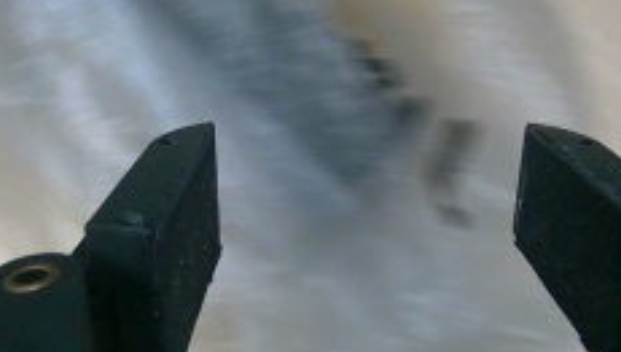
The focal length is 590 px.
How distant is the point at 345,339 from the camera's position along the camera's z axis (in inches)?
8.50

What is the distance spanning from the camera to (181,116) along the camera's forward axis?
22.5cm

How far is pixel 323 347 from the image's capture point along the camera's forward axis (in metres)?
0.21

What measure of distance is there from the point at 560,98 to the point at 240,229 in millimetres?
144

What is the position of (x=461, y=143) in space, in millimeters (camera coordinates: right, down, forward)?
(62, -13, 238)

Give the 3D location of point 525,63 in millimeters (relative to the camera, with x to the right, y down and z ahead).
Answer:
(94, -49, 249)

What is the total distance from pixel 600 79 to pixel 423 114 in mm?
80

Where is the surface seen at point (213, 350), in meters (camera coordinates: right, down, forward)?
(-0.034, 0.062, 0.215)

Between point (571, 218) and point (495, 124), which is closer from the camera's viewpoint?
point (571, 218)

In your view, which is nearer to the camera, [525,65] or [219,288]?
[219,288]

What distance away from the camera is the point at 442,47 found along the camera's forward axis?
251 mm

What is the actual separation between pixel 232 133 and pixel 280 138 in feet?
0.06

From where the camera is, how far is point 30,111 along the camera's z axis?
24.3 cm

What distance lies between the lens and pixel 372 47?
0.25 m

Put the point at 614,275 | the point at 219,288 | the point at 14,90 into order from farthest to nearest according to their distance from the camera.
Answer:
the point at 14,90 > the point at 219,288 > the point at 614,275

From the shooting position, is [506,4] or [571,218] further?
[506,4]

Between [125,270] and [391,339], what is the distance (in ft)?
0.52

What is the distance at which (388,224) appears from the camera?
22.8 cm

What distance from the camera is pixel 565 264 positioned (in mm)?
91

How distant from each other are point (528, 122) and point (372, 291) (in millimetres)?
96

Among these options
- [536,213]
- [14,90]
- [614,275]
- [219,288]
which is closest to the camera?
[614,275]

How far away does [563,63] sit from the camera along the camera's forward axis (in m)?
0.25

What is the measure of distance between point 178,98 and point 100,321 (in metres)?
0.16
